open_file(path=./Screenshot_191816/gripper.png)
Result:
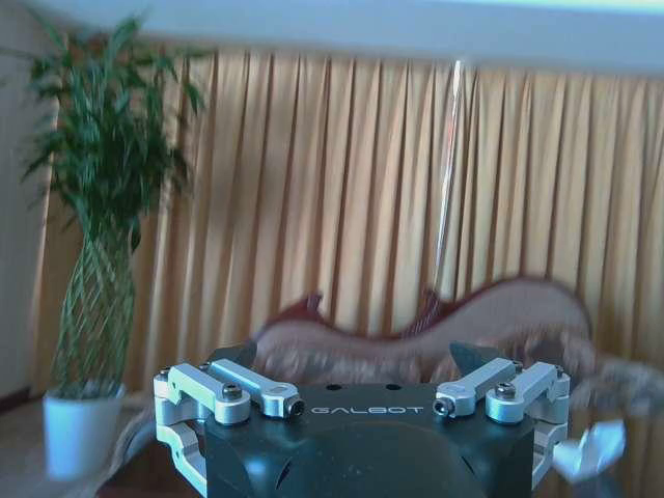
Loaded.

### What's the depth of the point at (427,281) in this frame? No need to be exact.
Estimated at 2.5 m.

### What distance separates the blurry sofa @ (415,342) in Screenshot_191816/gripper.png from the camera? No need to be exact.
Approximately 2.0 m.

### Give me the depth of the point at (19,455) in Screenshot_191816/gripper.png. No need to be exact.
The point at (19,455) in Screenshot_191816/gripper.png sits about 2.0 m away.

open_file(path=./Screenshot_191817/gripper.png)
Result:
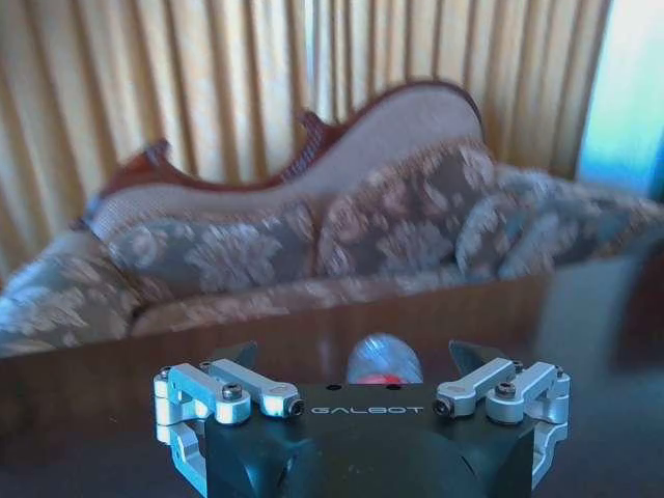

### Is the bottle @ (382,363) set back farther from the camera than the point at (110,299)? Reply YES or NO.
NO.

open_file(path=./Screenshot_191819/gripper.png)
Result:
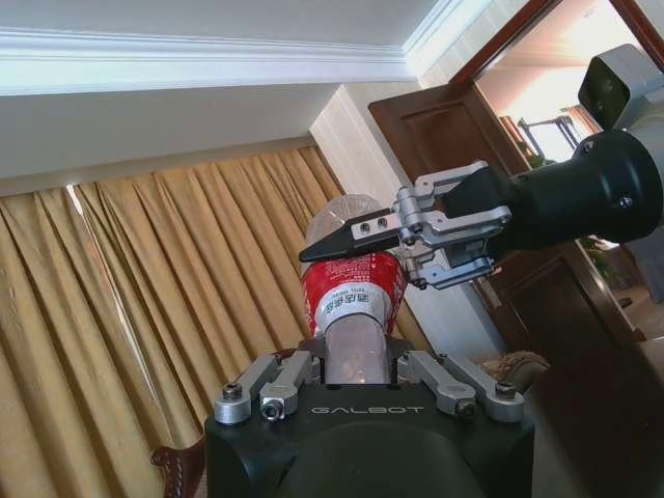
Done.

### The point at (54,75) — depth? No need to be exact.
Estimated at 1.5 m.

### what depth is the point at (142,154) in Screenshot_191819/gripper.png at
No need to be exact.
Somewhere near 2.1 m.

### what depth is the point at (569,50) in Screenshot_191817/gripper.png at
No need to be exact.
I'd estimate 2.4 m.

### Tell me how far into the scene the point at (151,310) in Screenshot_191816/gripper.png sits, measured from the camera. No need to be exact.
2.6 m.

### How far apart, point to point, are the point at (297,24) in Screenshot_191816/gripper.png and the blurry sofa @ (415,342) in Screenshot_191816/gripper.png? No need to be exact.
Just about 1.7 m.

